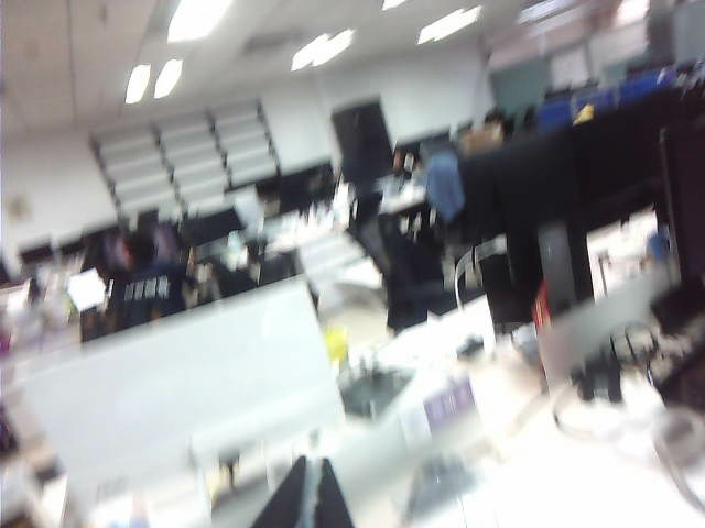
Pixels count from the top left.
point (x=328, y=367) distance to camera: 1.04 m
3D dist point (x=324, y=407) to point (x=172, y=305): 2.43 m
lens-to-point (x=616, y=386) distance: 1.10 m
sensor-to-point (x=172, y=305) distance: 3.19 m
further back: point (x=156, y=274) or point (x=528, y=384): point (x=156, y=274)
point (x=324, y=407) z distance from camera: 1.04 m
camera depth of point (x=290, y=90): 5.69 m
